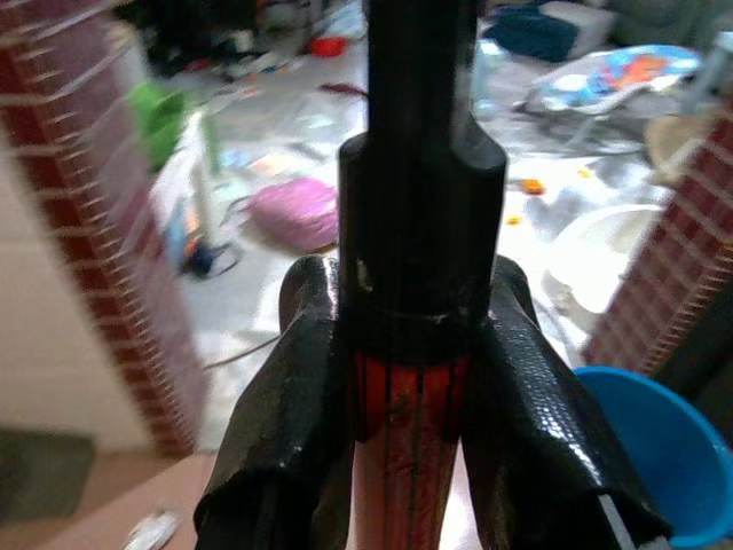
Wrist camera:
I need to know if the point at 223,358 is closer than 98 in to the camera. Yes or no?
Yes
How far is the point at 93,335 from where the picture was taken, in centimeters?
63.2 cm
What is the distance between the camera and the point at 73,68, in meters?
0.479 m
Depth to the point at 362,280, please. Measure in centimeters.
6.5 cm
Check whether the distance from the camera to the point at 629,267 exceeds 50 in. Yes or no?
No
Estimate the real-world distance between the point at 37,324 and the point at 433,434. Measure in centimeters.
70.8 cm
